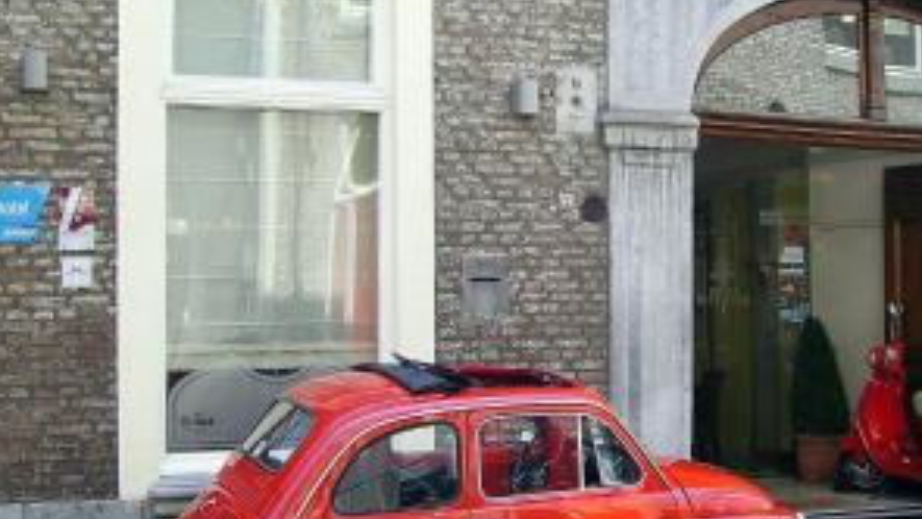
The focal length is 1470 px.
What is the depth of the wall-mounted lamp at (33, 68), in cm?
882.8
